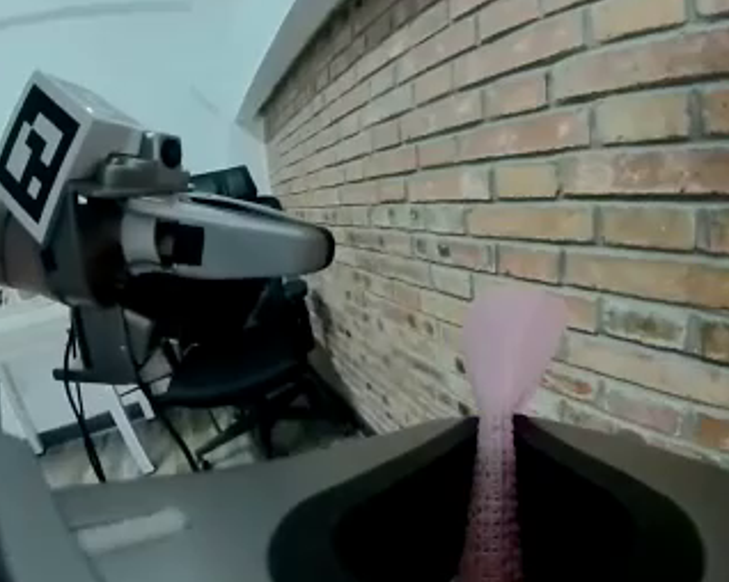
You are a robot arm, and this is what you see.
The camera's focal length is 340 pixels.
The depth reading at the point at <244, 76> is 53.1 inches.
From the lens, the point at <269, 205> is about 64.4 inches away.
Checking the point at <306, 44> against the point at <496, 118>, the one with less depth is the point at <496, 118>.
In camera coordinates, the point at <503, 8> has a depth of 14.0 inches.
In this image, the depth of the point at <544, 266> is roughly 16.5 inches.
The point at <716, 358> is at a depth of 9.1 inches.
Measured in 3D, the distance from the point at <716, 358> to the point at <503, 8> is 20.6 inches.
